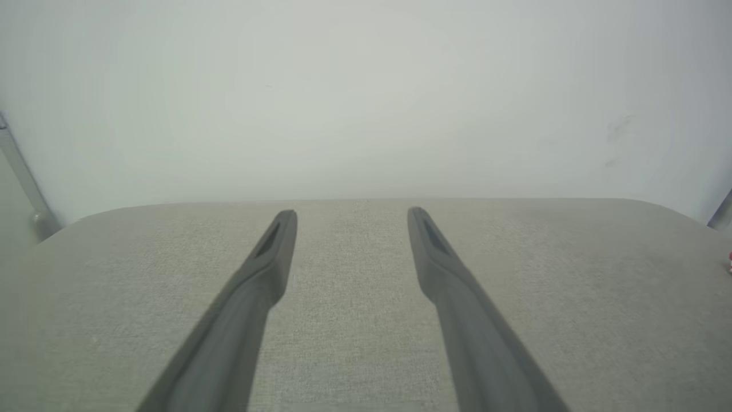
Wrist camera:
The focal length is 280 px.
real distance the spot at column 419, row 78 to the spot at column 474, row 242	37.7 cm
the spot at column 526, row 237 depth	38.6 cm
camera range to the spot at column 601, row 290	29.9 cm
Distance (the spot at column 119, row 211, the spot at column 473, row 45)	71.4 cm
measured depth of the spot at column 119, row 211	44.0 cm
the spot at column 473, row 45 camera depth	56.8 cm
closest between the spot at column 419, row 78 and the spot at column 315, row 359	the spot at column 315, row 359
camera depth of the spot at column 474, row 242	37.0 cm
